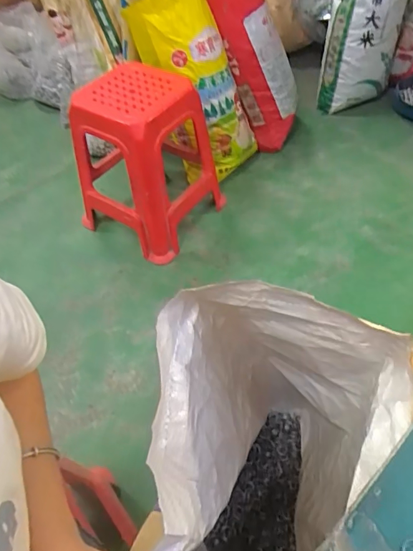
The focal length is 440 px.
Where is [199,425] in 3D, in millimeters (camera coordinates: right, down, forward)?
(-8, 176, 511)

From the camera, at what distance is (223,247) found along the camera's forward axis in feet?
5.320

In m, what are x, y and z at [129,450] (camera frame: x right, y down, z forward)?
(-0.198, 0.449, 1.120)

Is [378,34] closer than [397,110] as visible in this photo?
Yes

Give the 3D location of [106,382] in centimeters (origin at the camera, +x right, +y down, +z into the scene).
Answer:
(-28.6, 30.5, 124.6)

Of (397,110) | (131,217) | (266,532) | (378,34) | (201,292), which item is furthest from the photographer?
(397,110)

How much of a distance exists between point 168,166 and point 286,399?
1.189 metres

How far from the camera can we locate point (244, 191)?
1.814 meters

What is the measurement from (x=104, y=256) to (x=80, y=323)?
1.049 feet

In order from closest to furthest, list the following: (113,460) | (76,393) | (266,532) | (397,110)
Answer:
(266,532)
(113,460)
(76,393)
(397,110)

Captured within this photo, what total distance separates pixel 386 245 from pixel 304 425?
713 millimetres

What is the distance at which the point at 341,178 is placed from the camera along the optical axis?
178.1 centimetres

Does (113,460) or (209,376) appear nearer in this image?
(209,376)

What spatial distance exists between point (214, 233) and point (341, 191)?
53.0 cm

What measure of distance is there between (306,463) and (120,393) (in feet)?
1.891

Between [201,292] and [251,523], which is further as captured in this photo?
[251,523]

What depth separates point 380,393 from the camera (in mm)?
503

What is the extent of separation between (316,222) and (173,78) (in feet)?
2.237

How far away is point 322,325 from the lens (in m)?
0.522

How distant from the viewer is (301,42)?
248.8cm

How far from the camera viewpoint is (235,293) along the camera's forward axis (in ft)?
1.716

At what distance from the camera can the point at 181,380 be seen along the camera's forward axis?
0.499 meters

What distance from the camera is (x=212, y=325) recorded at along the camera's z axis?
60.8 centimetres
